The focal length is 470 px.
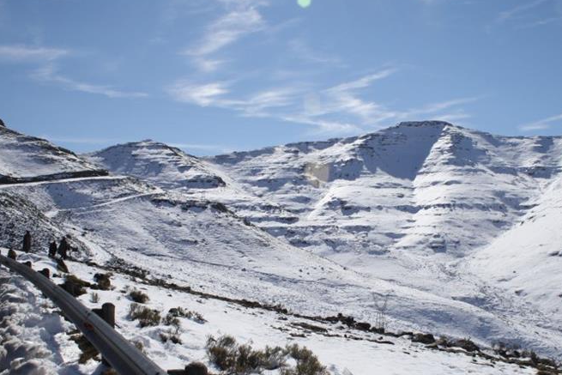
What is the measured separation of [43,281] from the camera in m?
9.11

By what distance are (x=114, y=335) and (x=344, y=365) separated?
27.3 feet

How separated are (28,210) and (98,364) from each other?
50.8m

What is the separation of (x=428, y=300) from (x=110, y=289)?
145ft

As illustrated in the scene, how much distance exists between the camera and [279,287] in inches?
1928

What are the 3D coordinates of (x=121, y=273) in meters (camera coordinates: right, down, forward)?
(-8.89, 4.86, 26.76)

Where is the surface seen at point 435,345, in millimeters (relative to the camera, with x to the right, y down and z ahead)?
(6725, 6885, 19589)

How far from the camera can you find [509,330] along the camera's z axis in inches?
1738

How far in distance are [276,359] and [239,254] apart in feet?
185

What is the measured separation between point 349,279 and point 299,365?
5295cm

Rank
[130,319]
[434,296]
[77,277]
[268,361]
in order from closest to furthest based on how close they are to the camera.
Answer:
[268,361]
[130,319]
[77,277]
[434,296]

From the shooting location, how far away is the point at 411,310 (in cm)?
4673

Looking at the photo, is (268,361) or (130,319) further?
(130,319)

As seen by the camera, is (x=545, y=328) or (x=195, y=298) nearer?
(x=195, y=298)

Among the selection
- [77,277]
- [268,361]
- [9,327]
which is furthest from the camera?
[77,277]

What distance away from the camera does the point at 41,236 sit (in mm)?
44962

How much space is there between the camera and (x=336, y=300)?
47.5 metres

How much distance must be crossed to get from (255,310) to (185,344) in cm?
1552

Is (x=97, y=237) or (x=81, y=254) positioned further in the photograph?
(x=97, y=237)

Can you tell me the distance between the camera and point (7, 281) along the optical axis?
12.3 metres

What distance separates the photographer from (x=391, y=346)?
17.4m

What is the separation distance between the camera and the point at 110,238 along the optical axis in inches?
2383

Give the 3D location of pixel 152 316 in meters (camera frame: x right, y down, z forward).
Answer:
(-2.80, 2.84, 10.37)
